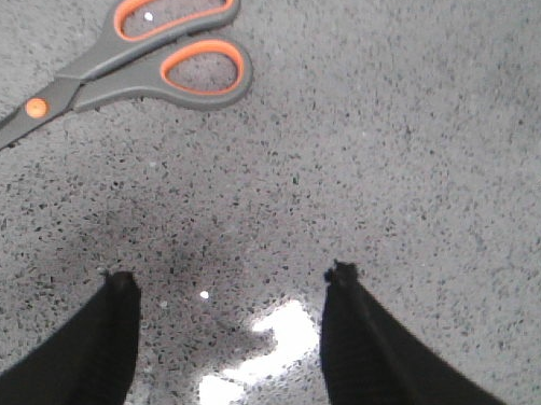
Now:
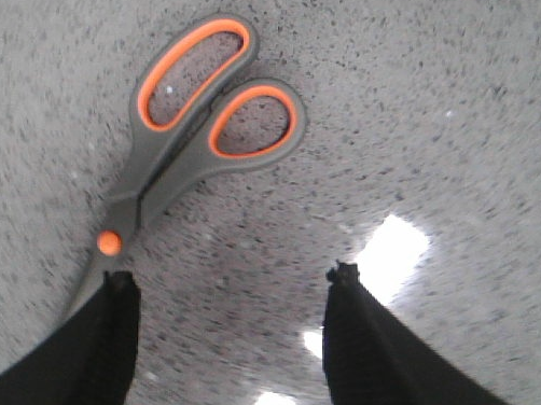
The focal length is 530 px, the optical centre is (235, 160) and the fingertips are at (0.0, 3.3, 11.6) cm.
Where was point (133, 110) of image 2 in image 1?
[109, 17]
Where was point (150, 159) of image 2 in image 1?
[105, 59]
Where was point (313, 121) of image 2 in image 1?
[254, 92]
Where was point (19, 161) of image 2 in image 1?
out of view
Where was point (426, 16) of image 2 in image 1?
[378, 53]
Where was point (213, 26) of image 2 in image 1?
out of view
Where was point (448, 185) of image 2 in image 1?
[338, 189]
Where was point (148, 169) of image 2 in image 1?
[98, 65]
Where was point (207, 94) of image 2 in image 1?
[177, 29]
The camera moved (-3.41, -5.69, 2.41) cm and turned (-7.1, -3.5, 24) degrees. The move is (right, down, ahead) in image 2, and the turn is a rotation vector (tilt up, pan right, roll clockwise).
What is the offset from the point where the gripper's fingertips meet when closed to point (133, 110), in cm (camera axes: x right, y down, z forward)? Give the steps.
Same point in image 1: (109, 17)
Lens distortion: small
Corrected for the turn = (109, 17) rotated by (7.1, 3.5, -24) degrees = (77, 8)
Disparity in y = 8 - 110 = -102 px
Pixels from centre = 8 - 160 = -152 px
Depth = (focal length · move down - pixels from centre · move ahead) / disparity = (530 · (-5.69) - (-152) · 2.41) / (-102) = (-3015.7 - (-366.32)) / (-102) = -2649.38 / (-102) = 26.0 cm
Right of the camera = (x - centre x) · depth / focal length = (133 - 235) · 26.0 / 530 = -5.0 cm
Down from the camera = (y - centre y) · depth / focal length = (110 - 160) · 26.0 / 530 = -2.5 cm
Offset = (right, down, depth) - fingertips = (-5.0, -2.5, 26.0) - (0.0, 3.3, 11.6) = (-5.0, -5.8, 14.4) cm
Is that point where the fingertips would close? no
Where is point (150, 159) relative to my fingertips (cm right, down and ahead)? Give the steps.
Same point in image 1: (105, 59)
Lens distortion: small
Corrected for the turn = (105, 59) rotated by (7.1, 3.5, -24) degrees = (92, 49)
Disparity in y = 49 - 159 = -110 px
Pixels from centre = 49 - 160 = -111 px
Depth = (focal length · move down - pixels from centre · move ahead) / disparity = (530 · (-5.69) - (-111) · 2.41) / (-110) = (-3015.7 - (-267.51)) / (-110) = -2748.19 / (-110) = 25.0 cm
Right of the camera = (x - centre x) · depth / focal length = (150 - 235) · 25.0 / 530 = -4.0 cm
Down from the camera = (y - centre y) · depth / focal length = (159 - 160) · 25.0 / 530 = 0.0 cm
Offset = (right, down, depth) - fingertips = (-4.0, 0.0, 25.0) - (0.0, 3.3, 11.6) = (-4.0, -3.3, 13.4) cm
Is that point where the fingertips would close? no
